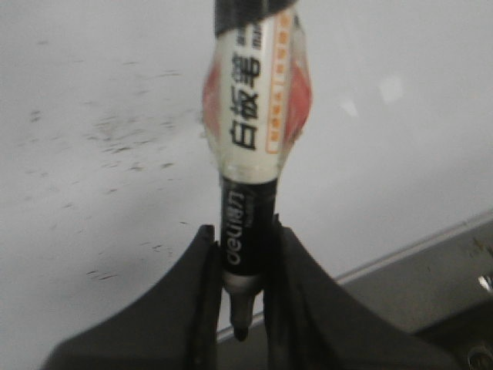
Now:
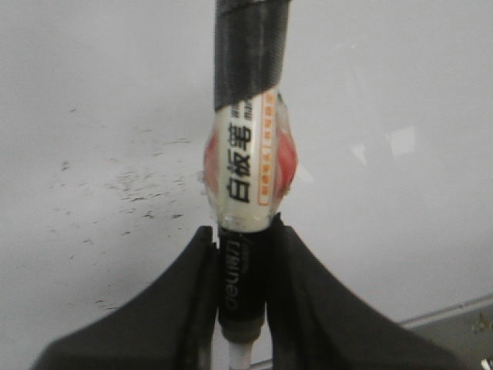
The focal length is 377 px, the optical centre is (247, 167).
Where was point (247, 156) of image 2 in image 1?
moved
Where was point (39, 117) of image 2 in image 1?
out of view
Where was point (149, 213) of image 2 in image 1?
[135, 165]
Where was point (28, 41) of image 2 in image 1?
out of view
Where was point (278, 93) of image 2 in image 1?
moved
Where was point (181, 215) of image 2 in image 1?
[172, 164]
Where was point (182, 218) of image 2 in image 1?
[173, 167]
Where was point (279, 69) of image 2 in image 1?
moved
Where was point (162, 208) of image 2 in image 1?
[151, 158]
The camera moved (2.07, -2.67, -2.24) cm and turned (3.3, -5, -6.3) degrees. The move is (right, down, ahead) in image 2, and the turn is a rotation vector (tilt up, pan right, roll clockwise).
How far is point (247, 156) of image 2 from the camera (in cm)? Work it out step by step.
In image 1: it moved, so can't triangulate
Depth ≈ 9.4 cm
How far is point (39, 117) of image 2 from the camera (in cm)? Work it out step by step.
In image 1: out of view, so can't triangulate
Depth ≈ 22.4 cm
